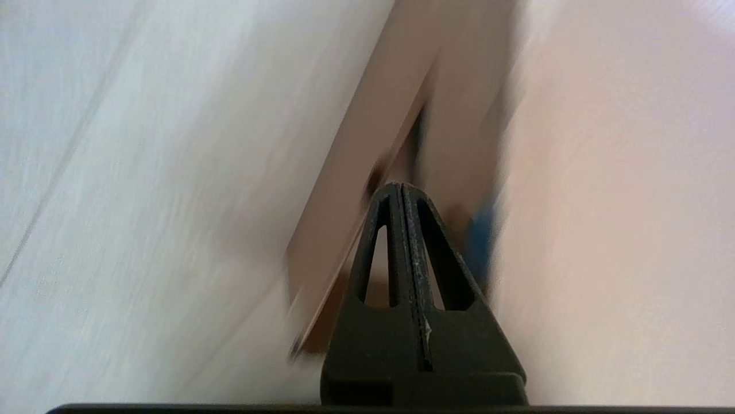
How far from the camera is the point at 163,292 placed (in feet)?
1.00

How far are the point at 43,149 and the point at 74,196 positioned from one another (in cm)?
3.6

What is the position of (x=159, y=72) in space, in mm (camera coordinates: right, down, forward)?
(-144, -96, 255)

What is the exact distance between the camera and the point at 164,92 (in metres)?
0.26

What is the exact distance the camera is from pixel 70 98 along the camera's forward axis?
0.809 ft

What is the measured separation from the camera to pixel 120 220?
0.910ft

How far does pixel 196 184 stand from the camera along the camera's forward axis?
0.28 meters

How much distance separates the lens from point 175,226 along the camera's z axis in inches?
11.46

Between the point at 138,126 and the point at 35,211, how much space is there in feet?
0.30

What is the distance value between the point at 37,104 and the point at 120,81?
0.170ft

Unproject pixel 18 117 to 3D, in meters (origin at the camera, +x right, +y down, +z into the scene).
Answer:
(-0.226, -0.061, 0.239)

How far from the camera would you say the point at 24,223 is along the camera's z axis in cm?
25.5

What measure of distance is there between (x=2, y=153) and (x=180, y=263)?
13.2 cm

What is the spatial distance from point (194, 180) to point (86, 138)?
74 millimetres

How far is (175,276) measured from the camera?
0.30m

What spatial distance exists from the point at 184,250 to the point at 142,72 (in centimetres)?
13.5

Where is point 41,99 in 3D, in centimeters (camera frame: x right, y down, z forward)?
(-21.4, -7.4, 24.1)

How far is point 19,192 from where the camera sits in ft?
0.82
